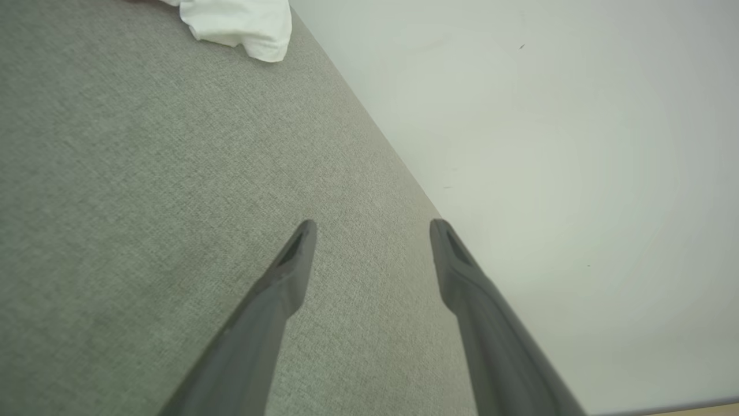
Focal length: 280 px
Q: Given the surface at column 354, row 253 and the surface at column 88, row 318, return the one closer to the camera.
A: the surface at column 88, row 318
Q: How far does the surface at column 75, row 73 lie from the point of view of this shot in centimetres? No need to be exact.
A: 12 cm
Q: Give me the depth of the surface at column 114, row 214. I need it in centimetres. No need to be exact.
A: 12 cm
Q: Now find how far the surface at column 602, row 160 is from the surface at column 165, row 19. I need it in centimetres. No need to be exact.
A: 73 cm
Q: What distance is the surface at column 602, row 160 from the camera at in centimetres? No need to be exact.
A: 56 cm
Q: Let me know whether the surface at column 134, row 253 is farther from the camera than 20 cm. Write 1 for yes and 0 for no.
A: 0
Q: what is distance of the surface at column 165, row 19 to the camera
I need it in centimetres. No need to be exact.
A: 17 cm
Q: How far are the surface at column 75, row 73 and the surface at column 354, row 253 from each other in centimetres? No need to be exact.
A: 20 cm
